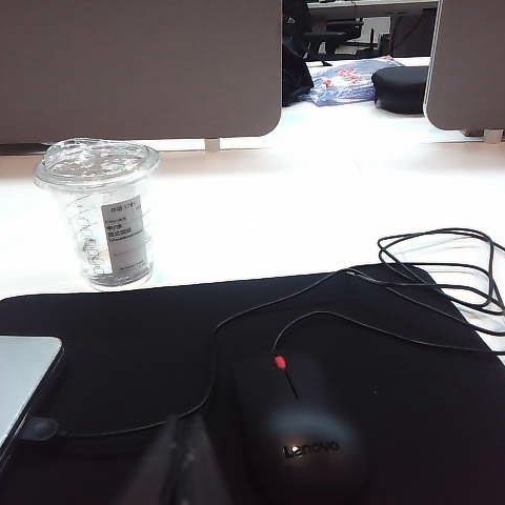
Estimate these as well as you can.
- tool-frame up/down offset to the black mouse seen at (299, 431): 0.112 metres down.
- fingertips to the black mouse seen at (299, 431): 0.149 metres.
